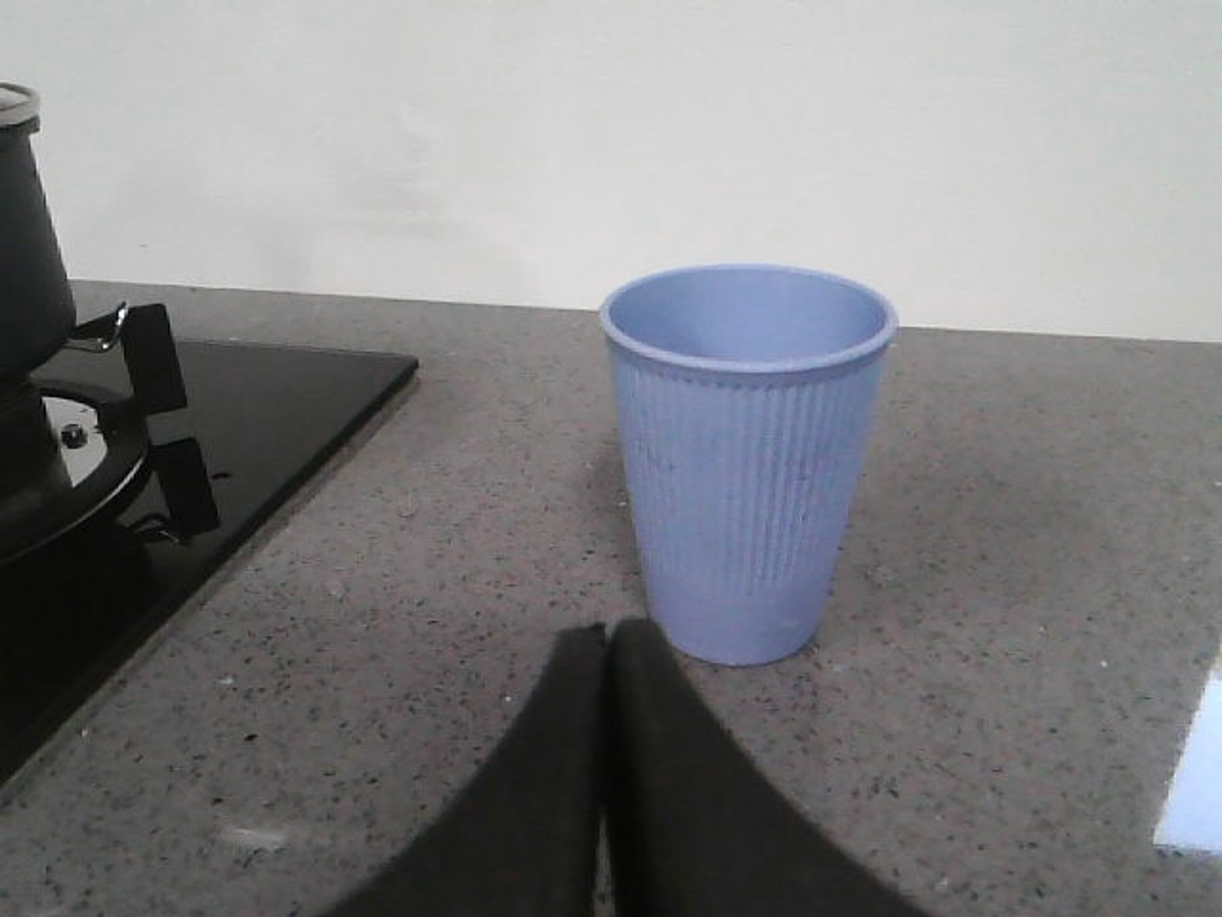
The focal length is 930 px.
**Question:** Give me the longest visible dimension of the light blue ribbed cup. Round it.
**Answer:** 12 centimeters

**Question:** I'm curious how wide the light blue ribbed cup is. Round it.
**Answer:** 7 centimeters

